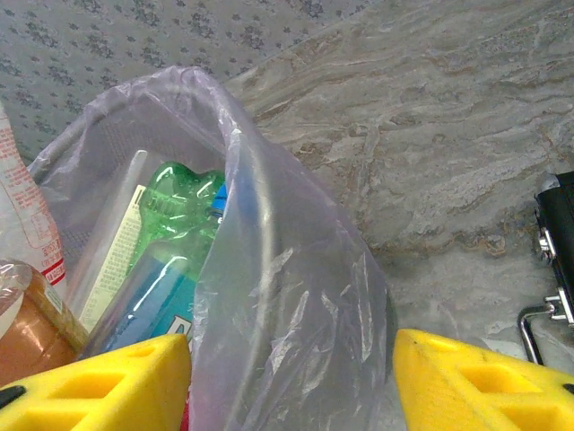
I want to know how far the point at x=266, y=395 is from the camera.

11.3 cm

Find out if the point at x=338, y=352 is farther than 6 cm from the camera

yes

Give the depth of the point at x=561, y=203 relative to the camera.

27.0 cm

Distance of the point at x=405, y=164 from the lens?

41.8 cm

